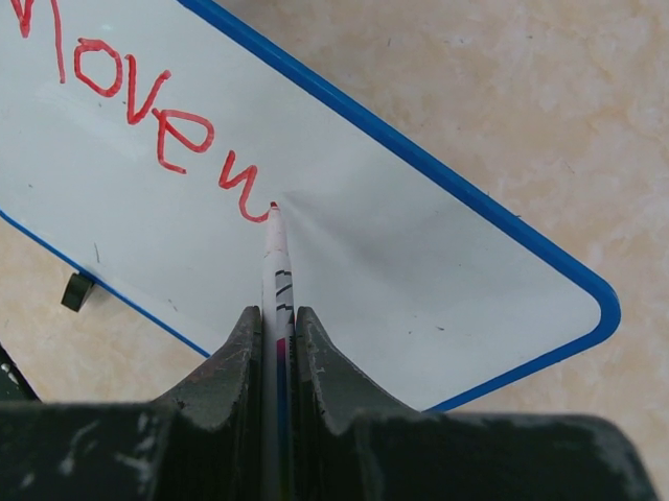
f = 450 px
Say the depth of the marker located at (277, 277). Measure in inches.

Roughly 6 inches

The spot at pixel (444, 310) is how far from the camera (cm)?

Roughly 20 centimetres

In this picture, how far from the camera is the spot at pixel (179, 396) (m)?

Roughly 0.07 metres

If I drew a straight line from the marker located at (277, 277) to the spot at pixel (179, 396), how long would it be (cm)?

Roughly 7 centimetres

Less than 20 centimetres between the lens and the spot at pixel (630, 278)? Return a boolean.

False

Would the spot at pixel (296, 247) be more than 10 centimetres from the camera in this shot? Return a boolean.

True

